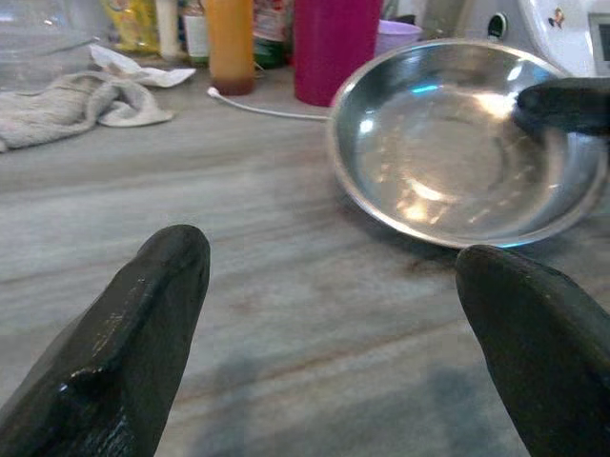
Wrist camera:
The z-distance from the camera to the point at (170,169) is 27.0 cm.
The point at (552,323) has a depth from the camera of 6.6 cm.
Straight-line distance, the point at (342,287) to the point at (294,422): 6.6 cm.
